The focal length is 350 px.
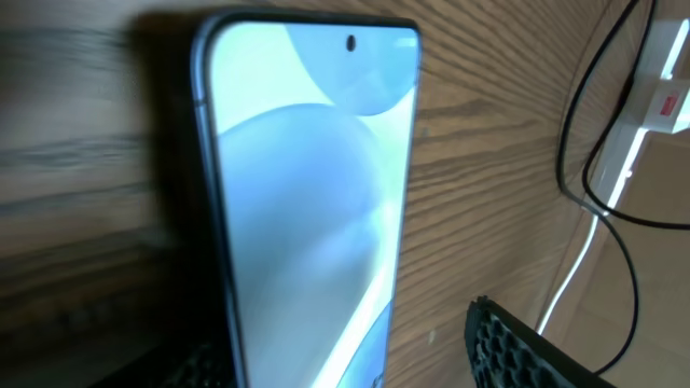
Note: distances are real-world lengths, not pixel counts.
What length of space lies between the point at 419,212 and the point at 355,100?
0.256ft

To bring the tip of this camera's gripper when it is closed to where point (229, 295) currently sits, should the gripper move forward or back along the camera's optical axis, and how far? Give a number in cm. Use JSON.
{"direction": "back", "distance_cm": 1.9}

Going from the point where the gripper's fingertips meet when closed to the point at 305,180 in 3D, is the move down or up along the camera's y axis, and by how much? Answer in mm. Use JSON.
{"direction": "up", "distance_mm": 37}

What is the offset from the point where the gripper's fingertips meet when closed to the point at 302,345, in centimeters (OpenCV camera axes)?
(-1.2, 1.0, 0.5)

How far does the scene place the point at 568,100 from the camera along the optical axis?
0.244m

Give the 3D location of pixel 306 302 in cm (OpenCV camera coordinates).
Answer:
(-1.1, 3.0, 9.6)

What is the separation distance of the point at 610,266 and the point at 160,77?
933 mm

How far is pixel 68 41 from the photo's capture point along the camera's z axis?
0.183 feet

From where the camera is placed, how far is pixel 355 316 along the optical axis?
0.119m

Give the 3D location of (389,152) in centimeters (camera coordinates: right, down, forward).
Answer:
(1.3, -1.2, 10.4)

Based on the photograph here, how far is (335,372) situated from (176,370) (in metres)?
0.067

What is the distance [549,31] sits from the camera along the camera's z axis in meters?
0.184

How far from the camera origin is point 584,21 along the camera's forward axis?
0.215 meters

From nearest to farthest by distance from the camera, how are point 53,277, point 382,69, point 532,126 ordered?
point 53,277
point 382,69
point 532,126

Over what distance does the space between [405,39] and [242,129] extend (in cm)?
5.4

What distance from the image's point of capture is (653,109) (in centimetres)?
34.0

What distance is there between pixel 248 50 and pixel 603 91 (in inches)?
13.80

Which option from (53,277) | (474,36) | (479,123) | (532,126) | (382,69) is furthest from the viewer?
(532,126)

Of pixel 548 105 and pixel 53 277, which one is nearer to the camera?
pixel 53 277

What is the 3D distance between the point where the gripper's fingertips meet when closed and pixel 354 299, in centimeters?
2.0

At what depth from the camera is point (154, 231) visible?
7.5 centimetres

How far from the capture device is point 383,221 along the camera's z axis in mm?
114

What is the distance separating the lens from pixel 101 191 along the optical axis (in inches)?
2.59

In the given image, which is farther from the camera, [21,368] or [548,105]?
[548,105]

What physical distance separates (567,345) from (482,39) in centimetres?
92.1

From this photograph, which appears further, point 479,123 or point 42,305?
point 479,123

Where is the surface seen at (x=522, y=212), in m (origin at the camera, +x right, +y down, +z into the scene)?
(0.129, 0.013, 0.254)
